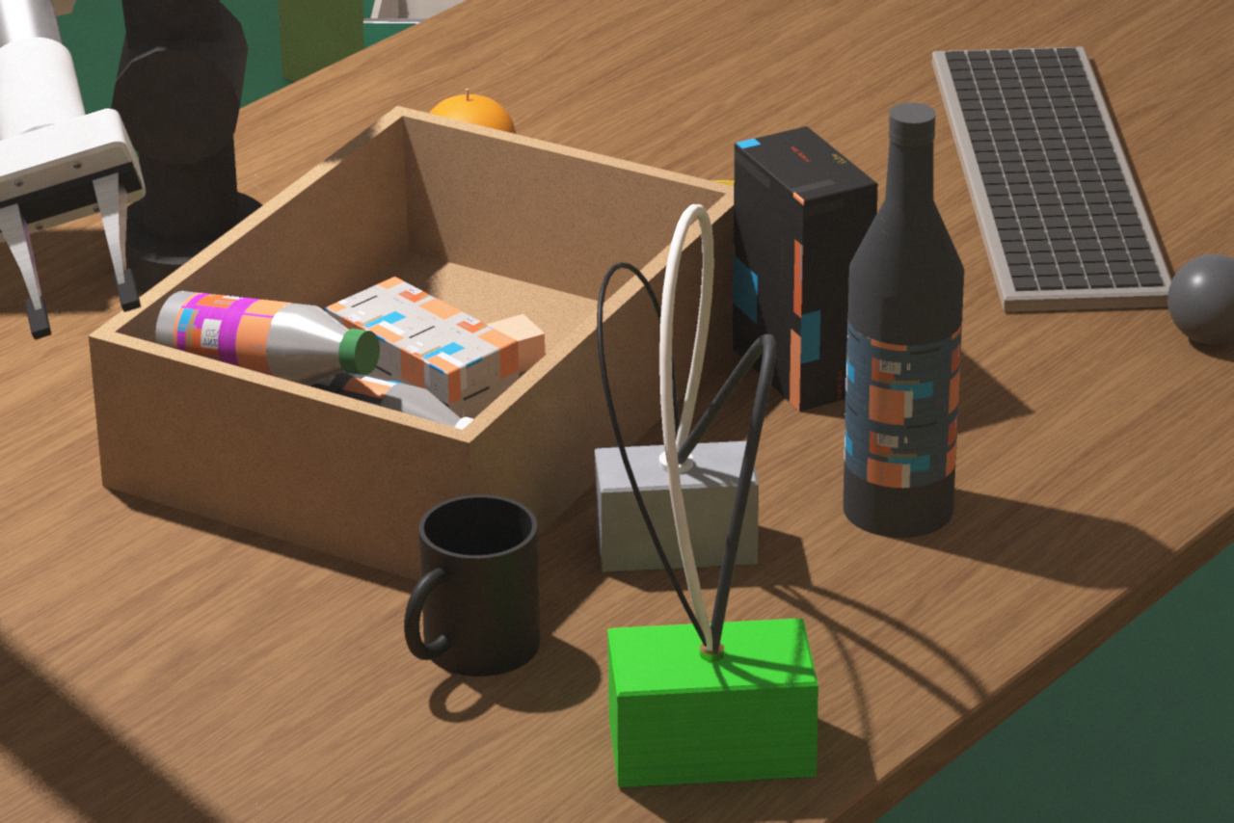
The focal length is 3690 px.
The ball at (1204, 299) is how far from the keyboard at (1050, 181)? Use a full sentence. The distance of the keyboard at (1050, 181) from the ball at (1204, 299) is about 0.27 m.
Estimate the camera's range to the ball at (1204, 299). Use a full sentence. The ball at (1204, 299) lies at roughly 2.68 m from the camera.
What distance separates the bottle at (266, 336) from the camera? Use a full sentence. In this image, the depth of the bottle at (266, 336) is roughly 2.48 m.
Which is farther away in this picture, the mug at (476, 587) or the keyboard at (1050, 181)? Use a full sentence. Given the mug at (476, 587) and the keyboard at (1050, 181), the farther one from the lens is the keyboard.
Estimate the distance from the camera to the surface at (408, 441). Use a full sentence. The camera is separated from the surface at (408, 441) by 2.40 m.
